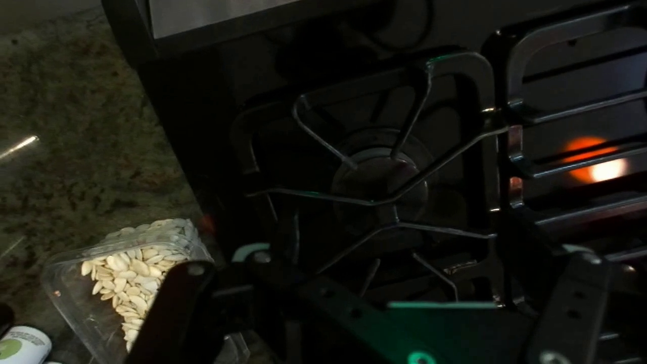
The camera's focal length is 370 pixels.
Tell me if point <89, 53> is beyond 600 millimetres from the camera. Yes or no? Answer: no
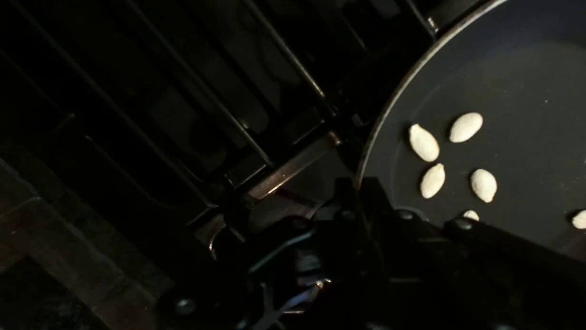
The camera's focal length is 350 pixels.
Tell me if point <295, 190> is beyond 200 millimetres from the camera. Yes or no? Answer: yes
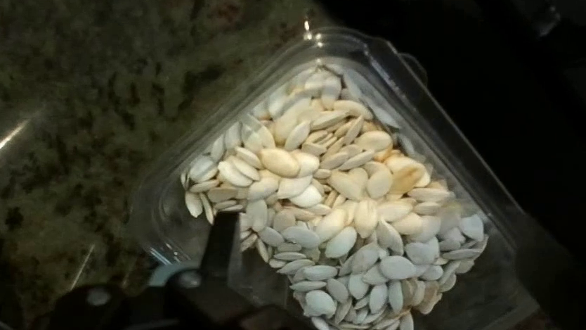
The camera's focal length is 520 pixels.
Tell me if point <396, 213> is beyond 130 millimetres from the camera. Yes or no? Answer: yes
